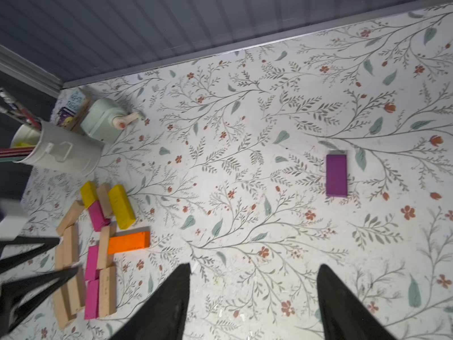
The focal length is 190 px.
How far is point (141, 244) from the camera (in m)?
0.360
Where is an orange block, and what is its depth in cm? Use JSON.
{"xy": [135, 241], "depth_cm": 36.5}
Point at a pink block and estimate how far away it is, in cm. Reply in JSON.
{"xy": [92, 292], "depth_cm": 36.4}
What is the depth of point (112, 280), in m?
0.364
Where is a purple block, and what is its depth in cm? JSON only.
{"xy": [335, 171], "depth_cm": 28.9}
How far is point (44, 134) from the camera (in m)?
0.381
